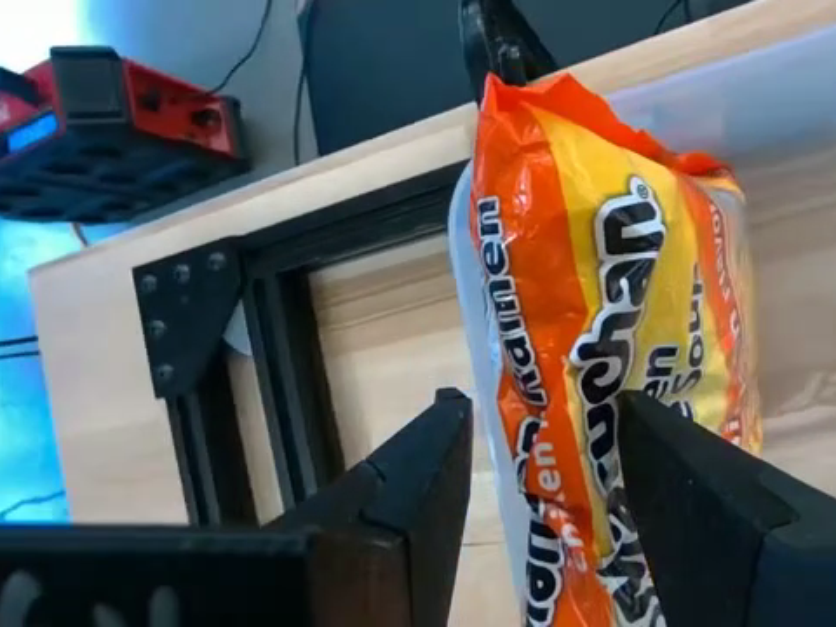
Claim one: the orange Maruchan packet located at (612,262) sits left of the black frame post located at (202,349). Claim two: the orange Maruchan packet located at (612,262) sits right of the black frame post located at (202,349). Which claim is false, the first claim or the second claim?
Options: the second claim | the first claim
Answer:
the first claim
If someone wrongly assumed the orange Maruchan packet located at (612,262) and the black frame post located at (202,349) were equally far from the camera, would they overestimate or underestimate how big the orange Maruchan packet located at (612,262) is compared with the black frame post located at (202,349)?
Options: overestimate | underestimate
Answer:
overestimate
A laser rangefinder at the camera fires one pulse that strikes both the orange Maruchan packet located at (612,262) and the black frame post located at (202,349). Does the reflection off the orange Maruchan packet located at (612,262) come back later?
Options: no | yes
Answer:
no
If the orange Maruchan packet located at (612,262) and the black frame post located at (202,349) are sorted by x with reverse=True, which ends up last, the black frame post located at (202,349) or the orange Maruchan packet located at (612,262)?
Options: the orange Maruchan packet | the black frame post
Answer:
the black frame post
